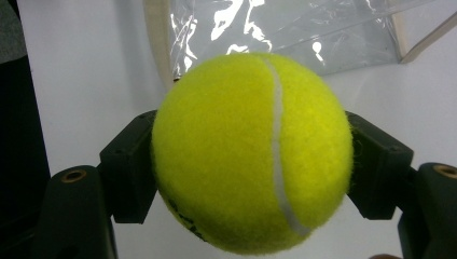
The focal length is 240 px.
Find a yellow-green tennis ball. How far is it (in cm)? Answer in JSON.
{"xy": [252, 139], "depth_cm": 6.3}
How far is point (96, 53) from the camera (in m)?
0.249
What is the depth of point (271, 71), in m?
0.071
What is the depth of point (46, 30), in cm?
25.2
